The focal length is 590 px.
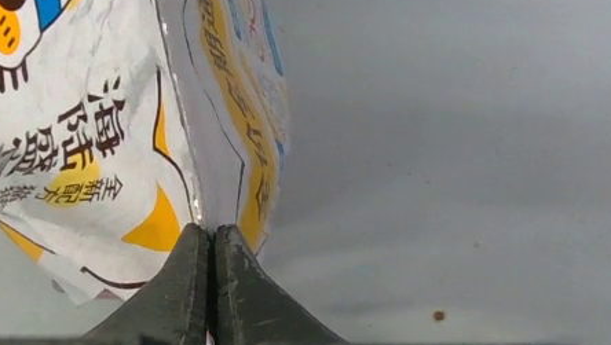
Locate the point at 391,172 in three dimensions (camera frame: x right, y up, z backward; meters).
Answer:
(0.061, 0.000, -0.450)

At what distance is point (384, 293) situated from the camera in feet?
1.416

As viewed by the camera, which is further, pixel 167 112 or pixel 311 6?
pixel 311 6

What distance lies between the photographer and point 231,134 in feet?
0.614

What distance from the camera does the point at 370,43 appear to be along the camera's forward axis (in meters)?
0.466

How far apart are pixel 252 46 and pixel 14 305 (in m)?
0.254

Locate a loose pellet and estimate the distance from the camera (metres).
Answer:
(439,315), 0.439 metres

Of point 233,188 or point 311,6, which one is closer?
point 233,188

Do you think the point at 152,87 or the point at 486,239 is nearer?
the point at 152,87

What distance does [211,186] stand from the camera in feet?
0.551

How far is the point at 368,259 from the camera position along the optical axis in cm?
43.3

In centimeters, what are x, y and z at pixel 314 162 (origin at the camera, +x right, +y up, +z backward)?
(0.5, 0.7, -43.6)

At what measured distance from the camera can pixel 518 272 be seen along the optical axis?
46.1cm

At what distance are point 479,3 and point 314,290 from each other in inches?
10.50

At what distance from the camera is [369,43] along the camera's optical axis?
46.6 centimetres

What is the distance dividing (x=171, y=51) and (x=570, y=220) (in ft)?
1.301

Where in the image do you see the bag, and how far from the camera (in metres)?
[81,70], 0.198 metres

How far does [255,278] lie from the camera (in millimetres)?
106
